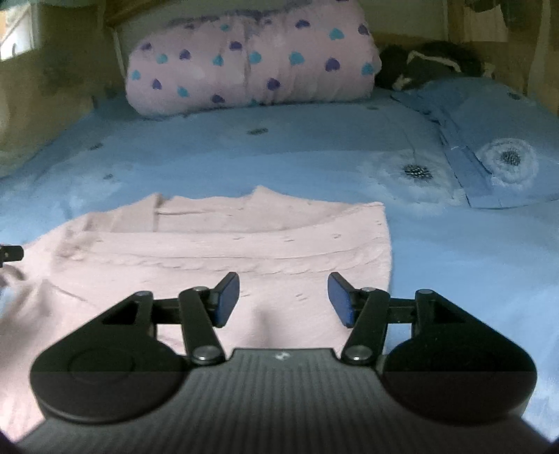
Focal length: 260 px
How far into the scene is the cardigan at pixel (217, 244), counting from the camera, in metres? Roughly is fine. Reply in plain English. Seen from the camera, the cardigan at pixel (217, 244) lies at a depth of 0.24 metres.
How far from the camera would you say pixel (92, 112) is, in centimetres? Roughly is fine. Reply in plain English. From where the picture was taken, pixel (92, 112) is about 106 centimetres away.
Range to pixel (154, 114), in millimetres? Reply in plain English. The distance from the camera to pixel (154, 114) is 797 millimetres.
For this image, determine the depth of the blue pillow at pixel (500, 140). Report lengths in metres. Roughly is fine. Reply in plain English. The depth of the blue pillow at pixel (500, 140) is 0.32 metres.
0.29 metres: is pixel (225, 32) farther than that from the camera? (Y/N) Y
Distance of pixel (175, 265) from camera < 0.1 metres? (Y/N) N
